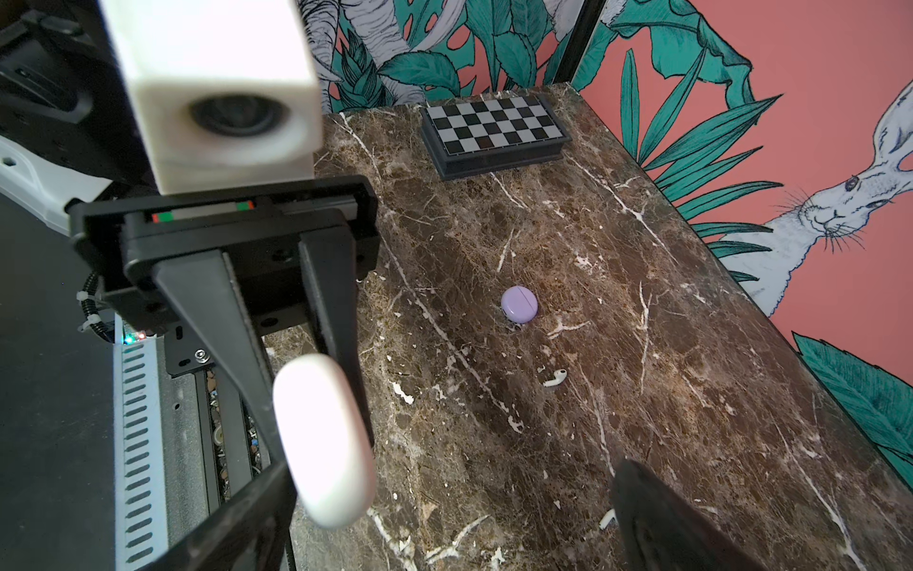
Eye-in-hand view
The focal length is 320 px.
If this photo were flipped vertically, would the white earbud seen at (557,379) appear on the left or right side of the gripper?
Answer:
right
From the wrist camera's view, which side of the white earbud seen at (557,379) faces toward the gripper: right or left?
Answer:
left
